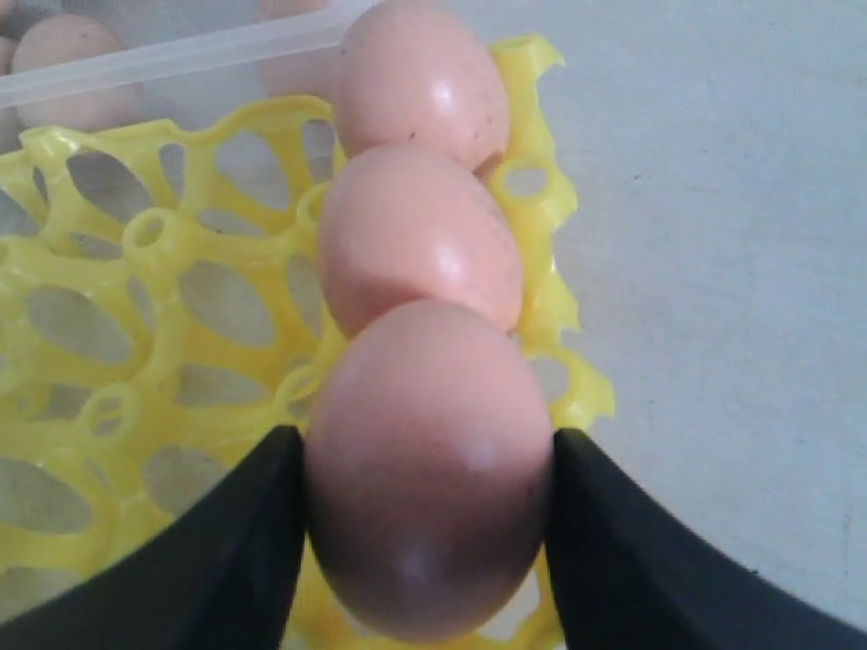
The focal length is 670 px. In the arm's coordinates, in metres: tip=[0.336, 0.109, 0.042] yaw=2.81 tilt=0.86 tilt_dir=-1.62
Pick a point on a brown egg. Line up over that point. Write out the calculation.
Brown egg: at (427, 448)
Where the gripper would land: (428, 474)
Gap right in the image ≈ 0.009 m
Gap up in the image ≈ -0.002 m
Image right, in the arm's axes = (cos(yaw), sin(yaw)) = (cos(2.81), sin(2.81)) = (-0.946, 0.326)
Image up, in the arm's axes = (-sin(yaw), cos(yaw)) = (-0.326, -0.946)
Move = gap right × image right + gap up × image up = 0.009 × (-0.946, 0.326) + (-0.002) × (-0.326, -0.946) = (-0.008, 0.005) m
Target = tip + move = (0.336, 0.109) + (-0.008, 0.005) = (0.328, 0.114) m
Distance to move = √((-0.008)² + 0.005²) = 0.009 m
Lined up already (within 0.02 m)? 0.009 < 0.02, so yes
